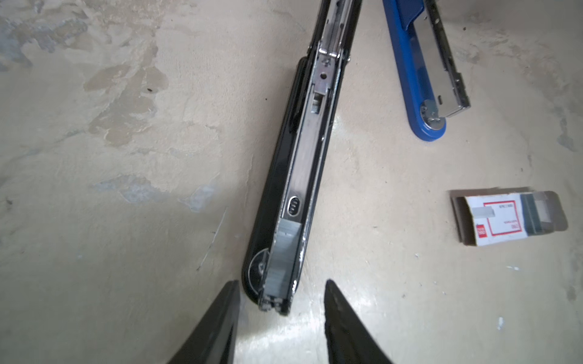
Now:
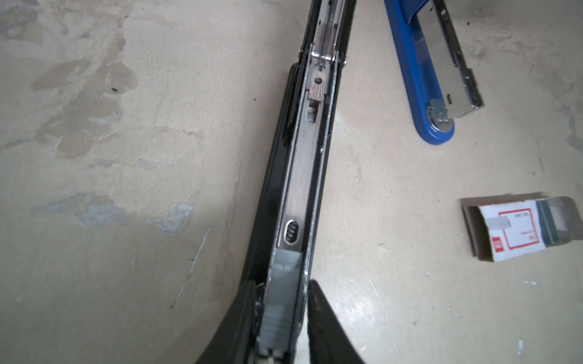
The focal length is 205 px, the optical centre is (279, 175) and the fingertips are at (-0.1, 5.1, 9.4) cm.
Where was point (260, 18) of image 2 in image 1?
[271, 27]
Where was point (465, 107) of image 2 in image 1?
[453, 107]
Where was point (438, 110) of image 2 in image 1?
[431, 110]
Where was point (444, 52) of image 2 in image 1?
[437, 57]
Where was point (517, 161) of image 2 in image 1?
[506, 158]
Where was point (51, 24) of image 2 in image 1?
[98, 35]
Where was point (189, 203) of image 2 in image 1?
[211, 186]
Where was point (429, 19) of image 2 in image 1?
[424, 27]
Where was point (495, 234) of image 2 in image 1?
[479, 222]
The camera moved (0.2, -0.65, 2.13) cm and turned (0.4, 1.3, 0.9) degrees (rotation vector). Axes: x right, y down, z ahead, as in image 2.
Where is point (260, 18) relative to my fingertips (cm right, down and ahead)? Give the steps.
Match in image 1: (271, 27)
Lens distortion: small
Without the rotation = (271, 27) rotated by (-0.4, -1.3, -0.9) degrees = (264, 29)
Shift in y = 29 - 18 = 11 px
Pixels from centre = 29 - 175 = -146 px
Depth = (focal length * move down - pixels from centre * move ahead) / shift = (205 * (-0.65) - (-146) * 2.13) / 11 = (-133.25 - (-310.98)) / 11 = 177.73 / 11 = 16.2 cm
Right of the camera: about -1.5 cm
Down from the camera: about -11.7 cm
From the fingertips = (right, down, depth) - fingertips = (-1.5, -11.7, 16.2) - (-0.1, 5.1, 9.4) = (-1.4, -16.8, 6.8) cm
Would closing now pinch that exact spot? no
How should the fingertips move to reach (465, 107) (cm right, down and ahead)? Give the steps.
Match in image 1: (453, 107)
Lens distortion: small
Without the rotation = (453, 107) rotated by (-0.4, -1.3, -0.9) degrees = (444, 107)
Shift in x = 444 - 465 = -21 px
Pixels from centre = 444 - 279 = 165 px
Depth = (focal length * move right - pixels from centre * move ahead) / shift = (205 * 0.2 - 165 * 2.13) / (-21) = (41 - 351.45) / (-21) = -310.45 / (-21) = 14.8 cm
Right of the camera: about 13.6 cm
Down from the camera: about -4.6 cm
From the fingertips = (right, down, depth) - fingertips = (13.6, -4.6, 14.8) - (-0.1, 5.1, 9.4) = (13.7, -9.7, 5.4) cm
Would closing now pinch that exact spot? no
